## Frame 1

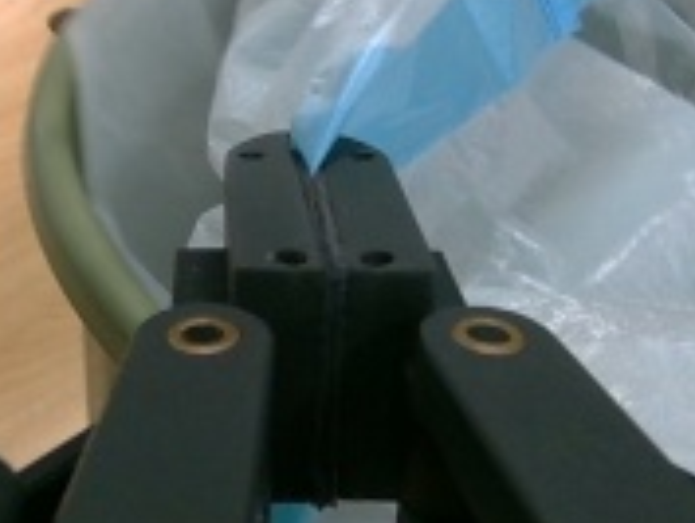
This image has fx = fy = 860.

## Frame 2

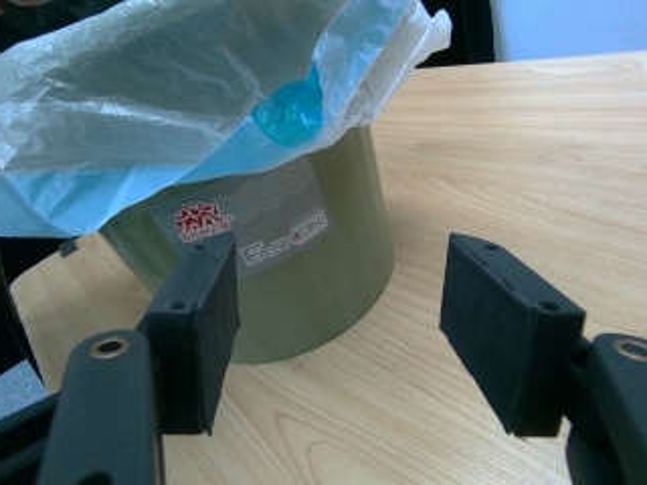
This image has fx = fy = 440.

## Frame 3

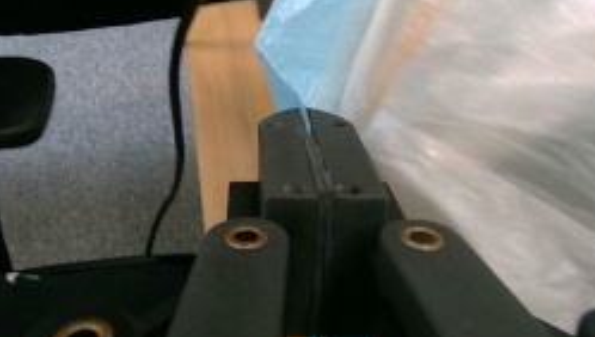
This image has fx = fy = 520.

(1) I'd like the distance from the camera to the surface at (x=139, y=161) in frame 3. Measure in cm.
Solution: approx. 123.6 cm
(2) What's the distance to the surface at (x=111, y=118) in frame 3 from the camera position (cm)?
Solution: approx. 132.8 cm
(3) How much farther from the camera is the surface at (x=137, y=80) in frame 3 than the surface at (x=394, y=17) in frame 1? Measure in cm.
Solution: 130.8 cm
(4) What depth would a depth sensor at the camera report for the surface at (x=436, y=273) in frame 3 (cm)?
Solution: approx. 6.6 cm
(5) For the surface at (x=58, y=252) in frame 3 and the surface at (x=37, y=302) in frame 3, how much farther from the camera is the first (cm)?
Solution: approx. 72.5 cm
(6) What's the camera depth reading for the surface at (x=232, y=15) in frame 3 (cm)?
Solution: approx. 45.0 cm
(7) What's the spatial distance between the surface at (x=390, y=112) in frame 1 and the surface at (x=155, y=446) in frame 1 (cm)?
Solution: approx. 7.7 cm
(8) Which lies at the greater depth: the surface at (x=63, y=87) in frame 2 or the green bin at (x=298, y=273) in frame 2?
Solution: the green bin at (x=298, y=273) in frame 2
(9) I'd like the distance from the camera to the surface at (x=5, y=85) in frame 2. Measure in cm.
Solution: approx. 14.6 cm
